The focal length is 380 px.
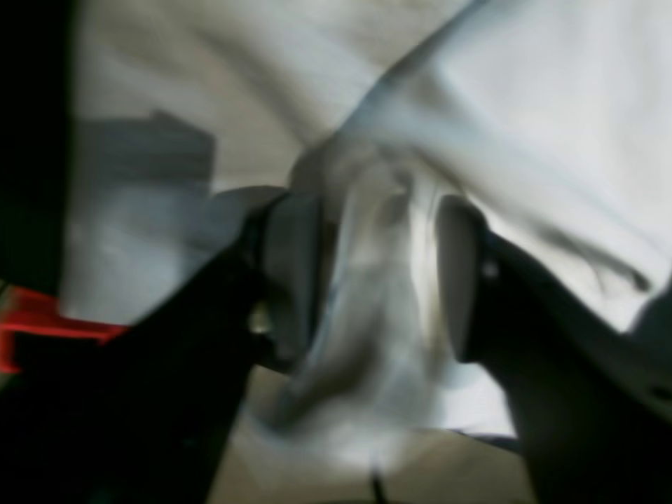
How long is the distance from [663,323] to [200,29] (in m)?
0.292

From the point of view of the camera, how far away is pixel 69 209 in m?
0.142

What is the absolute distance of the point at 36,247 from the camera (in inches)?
6.03

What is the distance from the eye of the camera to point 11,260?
6.07 inches

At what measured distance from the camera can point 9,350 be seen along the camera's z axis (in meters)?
0.161

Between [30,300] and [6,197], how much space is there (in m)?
0.041

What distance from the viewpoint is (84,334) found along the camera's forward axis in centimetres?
15.1

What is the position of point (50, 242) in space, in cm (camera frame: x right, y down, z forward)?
(-10.4, -0.3, 15.2)

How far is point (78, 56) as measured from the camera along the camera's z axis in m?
0.129

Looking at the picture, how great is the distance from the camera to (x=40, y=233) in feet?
0.497

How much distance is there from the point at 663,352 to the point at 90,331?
0.324 metres

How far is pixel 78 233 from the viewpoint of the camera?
0.461 feet

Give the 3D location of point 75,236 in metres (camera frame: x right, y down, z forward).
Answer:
(-0.089, -0.005, 0.142)

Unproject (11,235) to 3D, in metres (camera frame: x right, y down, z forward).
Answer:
(-0.117, -0.006, 0.151)

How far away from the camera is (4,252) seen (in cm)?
15.3
